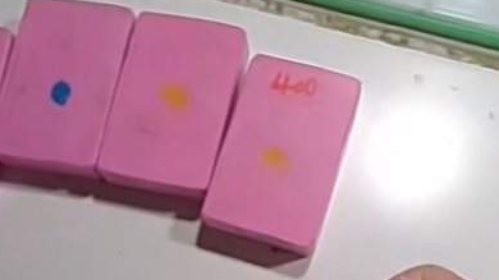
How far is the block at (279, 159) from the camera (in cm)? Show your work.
Endpoints: (309, 64), (253, 262)
True size ≈ 8.0 cm
Apparent size = √((309 − 253)² + (262 − 64)²) = 206 px
Focal length ≈ 750 px
Distance = focal length × true size ÷ apparent size = 750 × 8.0 ÷ 206 = 29.1 cm
